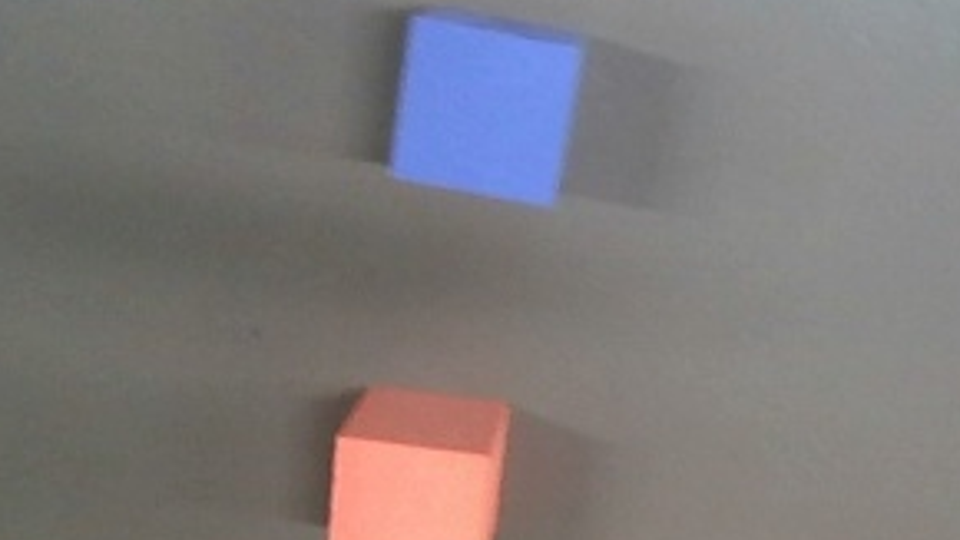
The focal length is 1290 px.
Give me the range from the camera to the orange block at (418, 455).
Roughly 51.3 cm from the viewpoint.

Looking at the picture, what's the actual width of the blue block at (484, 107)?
That'd be about 6.2 cm.

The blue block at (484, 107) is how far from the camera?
Looks like 46.4 cm.

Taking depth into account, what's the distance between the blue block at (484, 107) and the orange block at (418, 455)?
Around 14.3 cm, point to point.

